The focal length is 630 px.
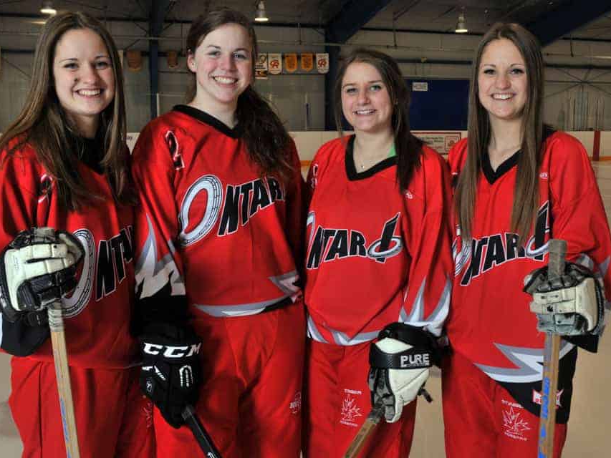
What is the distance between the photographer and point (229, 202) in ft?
5.48

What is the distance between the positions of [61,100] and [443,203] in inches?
40.4

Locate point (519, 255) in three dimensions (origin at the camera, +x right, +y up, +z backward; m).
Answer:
(0.55, -0.07, -1.62)

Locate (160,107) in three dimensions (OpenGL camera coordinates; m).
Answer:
(-3.24, 2.72, -14.01)

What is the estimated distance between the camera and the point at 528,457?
1614 mm

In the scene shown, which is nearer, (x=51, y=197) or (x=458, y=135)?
(x=51, y=197)

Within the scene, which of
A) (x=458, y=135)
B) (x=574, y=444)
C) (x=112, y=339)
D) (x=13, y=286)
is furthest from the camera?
(x=458, y=135)

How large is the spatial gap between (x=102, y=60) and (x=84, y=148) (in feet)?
0.73

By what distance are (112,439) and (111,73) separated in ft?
3.01

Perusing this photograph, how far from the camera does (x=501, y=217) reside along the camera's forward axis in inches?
65.2

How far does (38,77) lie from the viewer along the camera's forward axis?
1497 millimetres

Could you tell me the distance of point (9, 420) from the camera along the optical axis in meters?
2.57

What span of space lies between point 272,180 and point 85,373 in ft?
2.31

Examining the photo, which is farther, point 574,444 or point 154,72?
point 154,72

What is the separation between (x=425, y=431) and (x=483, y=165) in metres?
1.28

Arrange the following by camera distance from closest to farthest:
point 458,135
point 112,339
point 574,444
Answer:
point 112,339 < point 574,444 < point 458,135

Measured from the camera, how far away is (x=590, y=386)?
113 inches

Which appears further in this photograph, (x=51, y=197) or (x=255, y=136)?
(x=255, y=136)

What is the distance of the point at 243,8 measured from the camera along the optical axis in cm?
1381

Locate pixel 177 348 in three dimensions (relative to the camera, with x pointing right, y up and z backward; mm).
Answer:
(-309, -290, -1514)

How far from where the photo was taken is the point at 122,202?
61.7 inches

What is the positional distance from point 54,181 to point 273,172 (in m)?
0.60

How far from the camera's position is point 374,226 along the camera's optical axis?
174 centimetres
